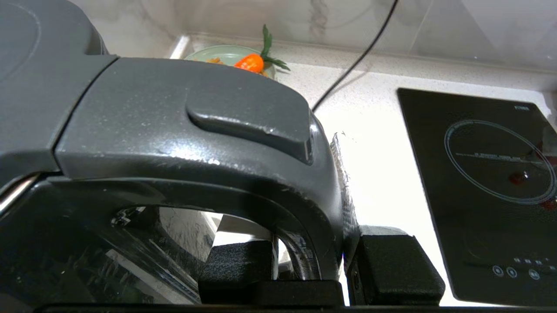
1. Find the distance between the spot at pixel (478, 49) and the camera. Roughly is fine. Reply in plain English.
About 61 cm.
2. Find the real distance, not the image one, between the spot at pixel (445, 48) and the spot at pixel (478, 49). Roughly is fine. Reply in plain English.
About 7 cm apart.
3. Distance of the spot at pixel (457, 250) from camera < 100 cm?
yes
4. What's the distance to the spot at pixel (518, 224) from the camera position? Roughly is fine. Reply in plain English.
Maybe 43 cm.
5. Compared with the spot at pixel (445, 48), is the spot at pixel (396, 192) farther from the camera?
no
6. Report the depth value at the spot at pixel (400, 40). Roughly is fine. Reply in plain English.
I'd say 60 cm.
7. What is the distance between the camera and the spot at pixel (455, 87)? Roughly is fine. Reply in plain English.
About 64 cm from the camera.
